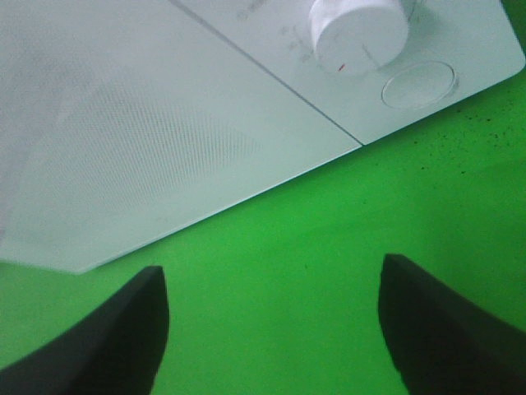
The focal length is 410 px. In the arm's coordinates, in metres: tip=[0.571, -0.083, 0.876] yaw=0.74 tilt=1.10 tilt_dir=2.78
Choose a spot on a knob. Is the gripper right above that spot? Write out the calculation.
Knob: at (359, 28)
Going straight down, the gripper lands at: (437, 368)
Error right in the picture: about 0.037 m (as if seen from straight overhead; perspective puts the point's pixel left of the landing spot)
Error up in the picture: about 0.096 m
Picture right, in the arm's axes = (cos(yaw), sin(yaw)) = (cos(0.74), sin(0.74)) = (0.738, 0.674)
Picture up, in the arm's axes = (-sin(yaw), cos(yaw)) = (-0.674, 0.738)
Move = error right * picture right + error up * picture up = 0.037 * (0.738, 0.674) + 0.096 * (-0.674, 0.738) = (-0.037, 0.096) m
Goal = tip + move = (0.571, -0.083) + (-0.037, 0.096) = (0.534, 0.013) m
Distance to move = sqrt((-0.037)^2 + 0.096^2) = 0.103 m
Lined up (within 0.02 m)? 0.103 >= 0.02, so no
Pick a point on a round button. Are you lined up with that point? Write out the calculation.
Round button: at (419, 85)
Going straight down, the gripper lands at: (437, 368)
Error right in the picture: about 0.039 m (as if seen from straight overhead; perspective puts the point's pixel left of the landing spot)
Error up in the picture: about 0.115 m
Picture right, in the arm's axes = (cos(yaw), sin(yaw)) = (cos(0.74), sin(0.74)) = (0.738, 0.674)
Picture up, in the arm's axes = (-sin(yaw), cos(yaw)) = (-0.674, 0.738)
Move = error right * picture right + error up * picture up = 0.039 * (0.738, 0.674) + 0.115 * (-0.674, 0.738) = (-0.049, 0.111) m
Goal = tip + move = (0.571, -0.083) + (-0.049, 0.111) = (0.522, 0.028) m
Distance to move = sqrt((-0.049)^2 + 0.111^2) = 0.121 m
Lined up (within 0.02 m)? 0.121 >= 0.02, so no
